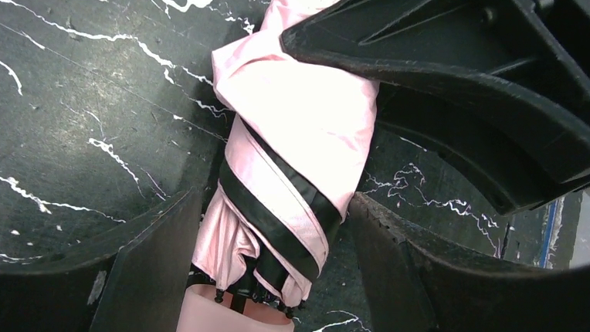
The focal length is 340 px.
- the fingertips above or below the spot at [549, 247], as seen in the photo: Above
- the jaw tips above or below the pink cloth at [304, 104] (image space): Below
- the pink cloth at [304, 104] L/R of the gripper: Right
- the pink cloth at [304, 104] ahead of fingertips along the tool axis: 1.9 centimeters
